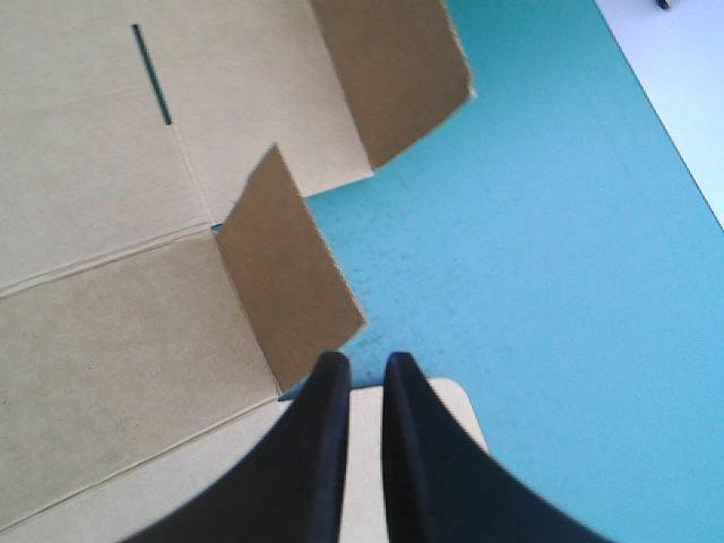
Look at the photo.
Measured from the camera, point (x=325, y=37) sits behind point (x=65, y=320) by 7.6 centimetres.
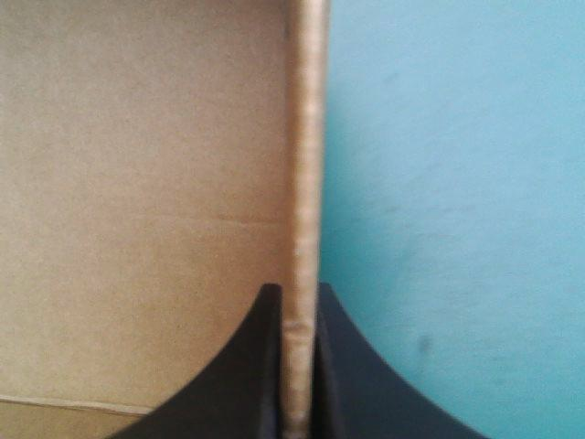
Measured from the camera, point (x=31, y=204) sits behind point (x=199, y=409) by 11.2 centimetres.
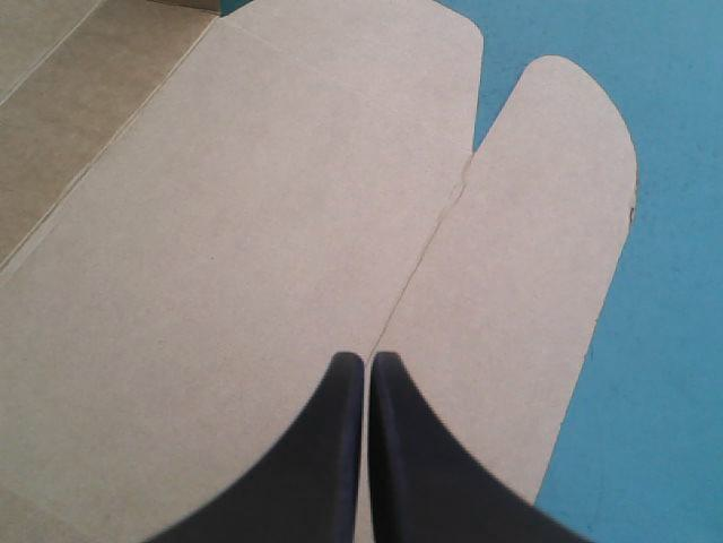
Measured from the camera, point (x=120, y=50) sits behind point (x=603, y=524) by 10.0 centimetres.
